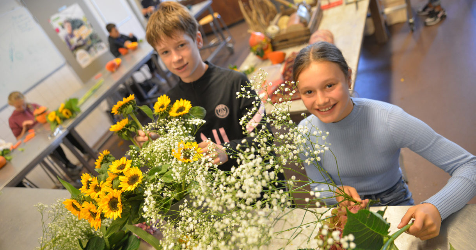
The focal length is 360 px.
The estimated width of the person in pink shirt seated is 42 cm.
